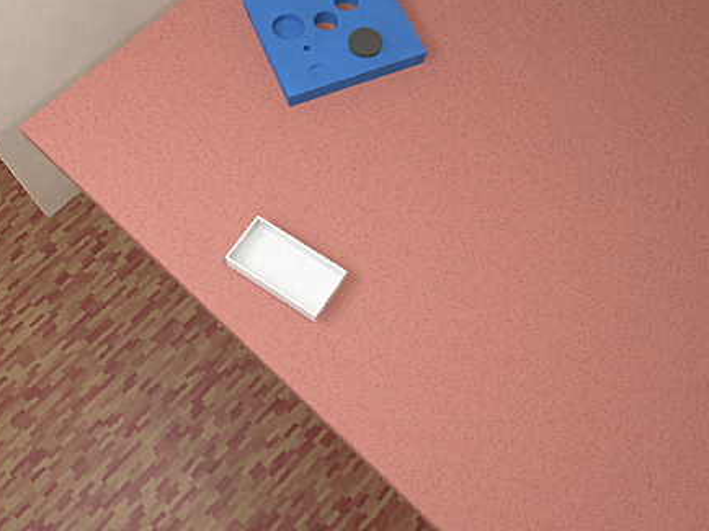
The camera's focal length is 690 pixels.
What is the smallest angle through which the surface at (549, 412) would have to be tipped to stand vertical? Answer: 90 degrees
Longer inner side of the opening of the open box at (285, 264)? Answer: 125 mm
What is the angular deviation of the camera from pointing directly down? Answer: 21 degrees
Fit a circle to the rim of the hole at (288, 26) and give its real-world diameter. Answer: 46 mm
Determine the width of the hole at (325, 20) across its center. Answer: 35 mm
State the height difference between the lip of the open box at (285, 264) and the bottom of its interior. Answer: 22 mm
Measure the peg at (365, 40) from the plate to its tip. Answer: 7 mm
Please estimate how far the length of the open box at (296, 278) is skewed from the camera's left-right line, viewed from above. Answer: 33 degrees
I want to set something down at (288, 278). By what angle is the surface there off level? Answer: 0 degrees
